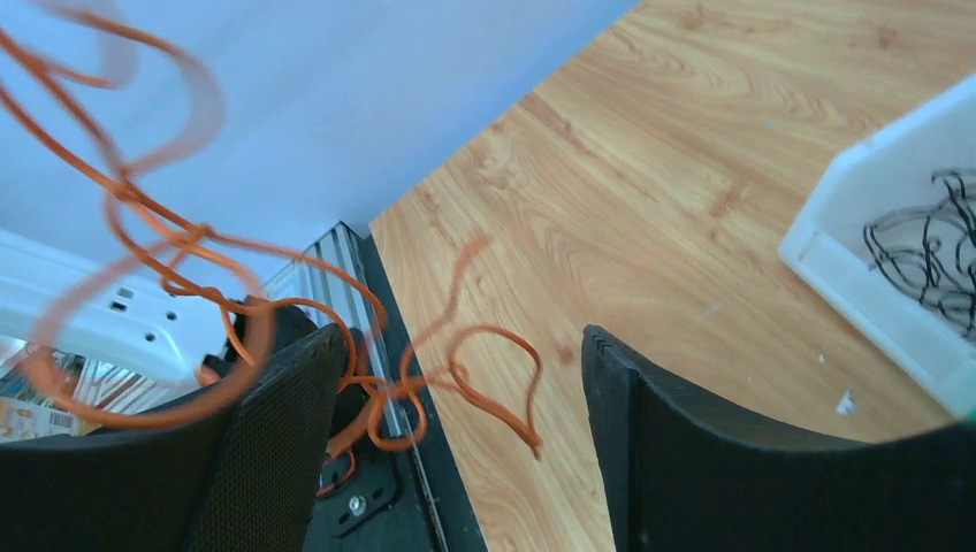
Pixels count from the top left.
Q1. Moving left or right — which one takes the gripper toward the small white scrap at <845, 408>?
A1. right

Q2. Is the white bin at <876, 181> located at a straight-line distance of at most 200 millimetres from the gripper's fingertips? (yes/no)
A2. no

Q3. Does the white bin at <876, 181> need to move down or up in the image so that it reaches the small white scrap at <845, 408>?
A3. down

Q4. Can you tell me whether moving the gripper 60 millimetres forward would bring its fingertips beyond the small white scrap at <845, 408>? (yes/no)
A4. yes

